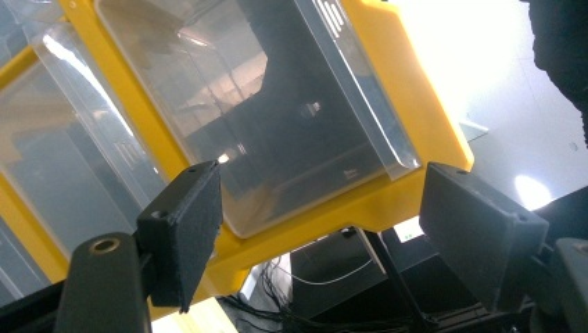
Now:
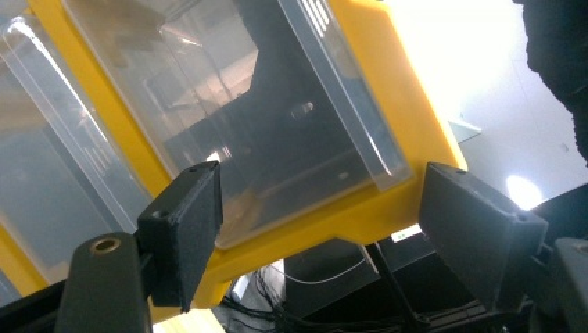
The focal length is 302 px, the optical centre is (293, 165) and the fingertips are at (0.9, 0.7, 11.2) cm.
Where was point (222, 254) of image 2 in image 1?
[241, 243]
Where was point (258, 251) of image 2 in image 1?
[274, 240]
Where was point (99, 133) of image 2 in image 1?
[126, 130]
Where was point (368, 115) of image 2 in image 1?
[380, 109]
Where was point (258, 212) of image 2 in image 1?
[273, 205]
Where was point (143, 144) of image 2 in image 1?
[168, 139]
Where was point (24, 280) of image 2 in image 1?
[54, 269]
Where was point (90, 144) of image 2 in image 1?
[119, 140]
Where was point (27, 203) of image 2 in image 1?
[57, 196]
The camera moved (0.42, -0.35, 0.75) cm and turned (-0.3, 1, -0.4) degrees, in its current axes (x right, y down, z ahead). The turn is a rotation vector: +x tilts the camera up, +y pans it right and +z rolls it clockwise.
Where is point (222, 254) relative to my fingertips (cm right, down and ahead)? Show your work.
Match in image 1: (241, 243)
Lens distortion: small
Corrected for the turn = (241, 243) rotated by (0.3, -1, 0.4) degrees = (235, 241)
Disparity in x = 235 - 222 = 13 px
Pixels from centre = 235 - 293 = -58 px
Depth = (focal length · move right - pixels from centre · move ahead) / disparity = (302 · 0.42 - (-58) · 0.75) / 13 = (126.84 - (-43.5)) / 13 = 170.34 / 13 = 13.1 cm
Right of the camera = (x - centre x) · depth / focal length = (222 - 293) · 13.1 / 302 = -3.1 cm
Down from the camera = (y - centre y) · depth / focal length = (254 - 165) · 13.1 / 302 = 3.9 cm
From the fingertips = (right, down, depth) - fingertips = (-3.1, 3.9, 13.1) - (0.9, 0.7, 11.2) = (-4.0, 3.2, 1.9) cm
Between the fingers? no
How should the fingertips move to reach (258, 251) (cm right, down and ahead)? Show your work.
Match in image 1: (274, 240)
Lens distortion: small
Corrected for the turn = (274, 240) rotated by (0.3, -1, 0.4) degrees = (268, 238)
Disparity in y = 238 - 251 = -13 px
Pixels from centre = 238 - 165 = 73 px
Depth = (focal length · move down - pixels from centre · move ahead) / disparity = (302 · (-0.35) - 73 · 0.75) / (-13) = (-105.7 - 54.75) / (-13) = -160.45 / (-13) = 12.3 cm
Right of the camera = (x - centre x) · depth / focal length = (258 - 293) · 12.3 / 302 = -1.4 cm
Down from the camera = (y - centre y) · depth / focal length = (251 - 165) · 12.3 / 302 = 3.5 cm
From the fingertips = (right, down, depth) - fingertips = (-1.4, 3.5, 12.3) - (0.9, 0.7, 11.2) = (-2.3, 2.8, 1.1) cm
Between the fingers? no
